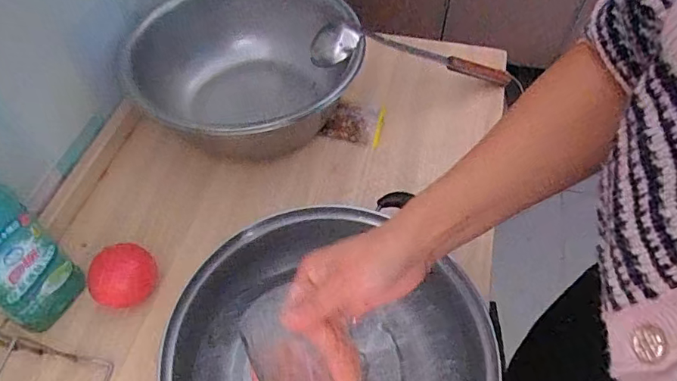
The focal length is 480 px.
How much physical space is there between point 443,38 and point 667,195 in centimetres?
56.7

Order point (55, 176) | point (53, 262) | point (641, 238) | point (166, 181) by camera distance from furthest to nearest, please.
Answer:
1. point (166, 181)
2. point (55, 176)
3. point (53, 262)
4. point (641, 238)

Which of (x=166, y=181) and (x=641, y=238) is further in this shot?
(x=166, y=181)

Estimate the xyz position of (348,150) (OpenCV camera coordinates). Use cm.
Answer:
(1.2, -5.1, 61.2)

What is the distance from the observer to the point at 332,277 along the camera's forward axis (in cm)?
32.5

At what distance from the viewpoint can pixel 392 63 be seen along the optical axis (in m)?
0.666

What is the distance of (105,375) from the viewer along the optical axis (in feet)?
1.465

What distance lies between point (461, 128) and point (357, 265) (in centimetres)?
38.8

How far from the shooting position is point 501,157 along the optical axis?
331mm

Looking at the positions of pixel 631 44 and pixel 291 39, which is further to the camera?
pixel 291 39

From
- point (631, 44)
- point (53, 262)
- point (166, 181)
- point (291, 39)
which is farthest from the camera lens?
point (291, 39)

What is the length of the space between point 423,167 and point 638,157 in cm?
39.1

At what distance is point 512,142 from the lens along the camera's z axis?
0.332 m

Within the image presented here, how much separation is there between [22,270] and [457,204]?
14.75 inches

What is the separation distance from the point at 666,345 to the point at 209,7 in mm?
611

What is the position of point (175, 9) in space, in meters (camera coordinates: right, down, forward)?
(-0.215, -0.239, 0.626)

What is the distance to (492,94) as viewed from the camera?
2.203 ft

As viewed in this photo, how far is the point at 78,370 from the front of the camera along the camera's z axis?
1.463ft

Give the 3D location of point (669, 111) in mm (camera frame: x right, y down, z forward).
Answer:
(148, -35, 218)

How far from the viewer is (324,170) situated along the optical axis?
604mm

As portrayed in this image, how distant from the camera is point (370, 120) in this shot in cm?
63.4

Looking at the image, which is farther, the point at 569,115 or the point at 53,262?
the point at 53,262

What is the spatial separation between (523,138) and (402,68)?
0.367 m
